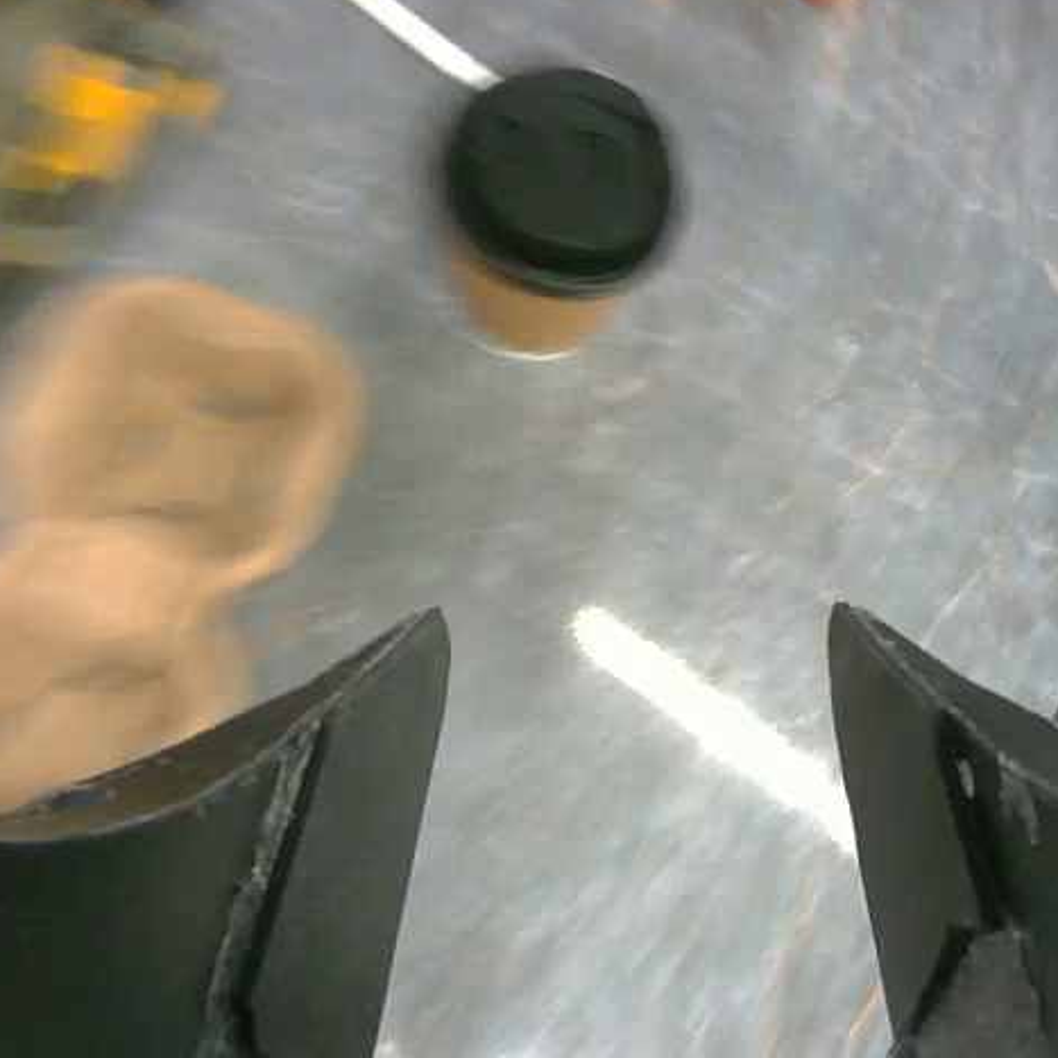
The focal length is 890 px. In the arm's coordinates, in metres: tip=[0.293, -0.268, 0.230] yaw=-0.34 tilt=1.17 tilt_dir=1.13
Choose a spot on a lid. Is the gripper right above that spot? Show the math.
Lid: pixel (558, 173)
Spot straight below the gripper: (516, 711)
Gap right in the picture ≈ -0.001 m
Gap up in the picture ≈ 0.168 m
Picture right, in the arm's axes = (cos(yaw), sin(yaw)) = (cos(-0.34), sin(-0.34)) = (0.943, -0.333)
Picture up, in the arm's axes = (-sin(yaw), cos(yaw)) = (0.333, 0.943)
Move = gap right * picture right + gap up * picture up = -0.001 * (0.943, -0.333) + 0.168 * (0.333, 0.943) = (0.055, 0.159) m
Target = tip + move = (0.293, -0.268) + (0.055, 0.159) = (0.348, -0.109) m
Distance to move = sqrt(0.055^2 + 0.159^2) = 0.168 m
Lined up (within 0.02 m)? 0.168 >= 0.02, so no
